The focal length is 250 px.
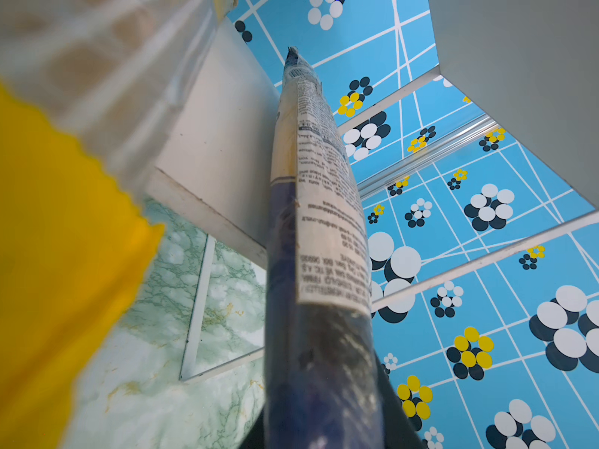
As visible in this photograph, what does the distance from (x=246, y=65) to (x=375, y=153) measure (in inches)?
19.79

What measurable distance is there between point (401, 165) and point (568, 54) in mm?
607

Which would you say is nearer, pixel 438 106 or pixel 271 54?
pixel 271 54

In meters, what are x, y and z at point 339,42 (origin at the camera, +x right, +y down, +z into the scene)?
(0.067, -0.282, 0.394)

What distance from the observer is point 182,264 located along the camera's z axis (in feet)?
0.94

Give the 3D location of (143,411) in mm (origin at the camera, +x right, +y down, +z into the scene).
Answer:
(-111, 126, 207)

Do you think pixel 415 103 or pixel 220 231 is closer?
pixel 220 231

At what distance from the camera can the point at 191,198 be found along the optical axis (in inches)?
3.63

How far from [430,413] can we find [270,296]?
25.42 inches

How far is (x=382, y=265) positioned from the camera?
2.173 ft

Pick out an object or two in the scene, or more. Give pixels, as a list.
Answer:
- yellow bag (33, 272)

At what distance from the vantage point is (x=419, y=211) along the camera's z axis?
64.8 cm

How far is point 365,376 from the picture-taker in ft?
0.20

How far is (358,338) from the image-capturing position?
0.06 m

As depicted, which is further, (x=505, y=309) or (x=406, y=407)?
(x=406, y=407)

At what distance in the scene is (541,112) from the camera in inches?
5.23

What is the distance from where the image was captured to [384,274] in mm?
653

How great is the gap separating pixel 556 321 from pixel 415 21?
0.59m
